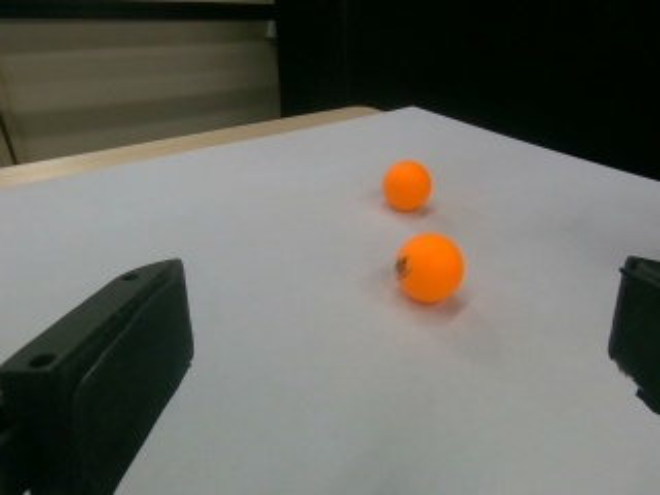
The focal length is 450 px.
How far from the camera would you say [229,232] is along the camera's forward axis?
0.324 meters

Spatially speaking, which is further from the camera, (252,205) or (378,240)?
(252,205)

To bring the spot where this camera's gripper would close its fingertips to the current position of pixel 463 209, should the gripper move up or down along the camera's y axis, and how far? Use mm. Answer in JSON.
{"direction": "up", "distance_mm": 40}

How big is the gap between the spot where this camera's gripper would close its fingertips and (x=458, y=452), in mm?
111

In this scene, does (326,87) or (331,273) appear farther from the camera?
(326,87)

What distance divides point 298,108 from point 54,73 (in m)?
0.692

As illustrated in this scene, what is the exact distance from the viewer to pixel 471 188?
1.358 ft

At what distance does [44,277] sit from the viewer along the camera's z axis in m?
0.267

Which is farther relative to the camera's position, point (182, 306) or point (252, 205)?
point (252, 205)

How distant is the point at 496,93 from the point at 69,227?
86.7 centimetres

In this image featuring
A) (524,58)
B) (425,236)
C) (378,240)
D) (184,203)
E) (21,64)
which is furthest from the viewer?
(21,64)

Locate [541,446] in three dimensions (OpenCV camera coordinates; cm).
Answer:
(9.1, 8.6, 18.6)

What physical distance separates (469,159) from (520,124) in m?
0.507

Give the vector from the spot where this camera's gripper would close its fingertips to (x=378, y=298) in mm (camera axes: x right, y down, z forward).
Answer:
(13, 23, 156)

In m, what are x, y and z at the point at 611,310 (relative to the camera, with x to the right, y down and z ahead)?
(0.177, 0.040, 0.270)

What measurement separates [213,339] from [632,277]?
7.74 inches

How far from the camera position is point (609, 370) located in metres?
0.226

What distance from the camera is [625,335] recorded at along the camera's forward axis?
78 mm

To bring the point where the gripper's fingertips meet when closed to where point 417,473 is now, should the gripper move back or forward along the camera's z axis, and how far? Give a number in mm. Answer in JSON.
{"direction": "forward", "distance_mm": 62}

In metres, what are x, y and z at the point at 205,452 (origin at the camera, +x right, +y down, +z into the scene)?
(-0.049, 0.081, 0.178)

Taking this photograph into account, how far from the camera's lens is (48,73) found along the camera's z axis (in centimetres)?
130.0

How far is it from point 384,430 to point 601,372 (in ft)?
0.407

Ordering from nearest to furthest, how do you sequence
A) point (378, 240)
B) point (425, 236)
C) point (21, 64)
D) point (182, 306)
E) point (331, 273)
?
point (182, 306), point (425, 236), point (331, 273), point (378, 240), point (21, 64)

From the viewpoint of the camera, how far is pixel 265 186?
1.285 ft

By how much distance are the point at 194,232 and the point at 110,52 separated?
1323 millimetres

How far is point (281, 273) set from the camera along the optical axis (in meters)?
0.284

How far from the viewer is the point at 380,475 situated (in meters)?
0.173
